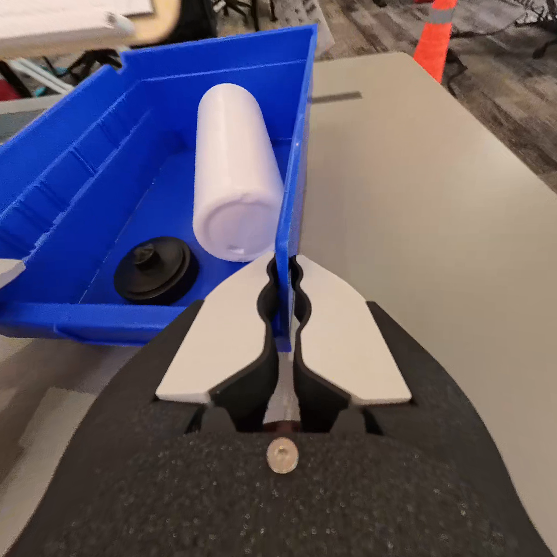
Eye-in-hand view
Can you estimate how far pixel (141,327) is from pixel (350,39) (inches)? 133.8 in
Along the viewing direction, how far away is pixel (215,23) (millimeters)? 1401 mm
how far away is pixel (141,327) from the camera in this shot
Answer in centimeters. 14.0 cm
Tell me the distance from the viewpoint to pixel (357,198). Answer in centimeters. 28.9 cm
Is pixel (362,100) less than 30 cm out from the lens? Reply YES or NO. NO
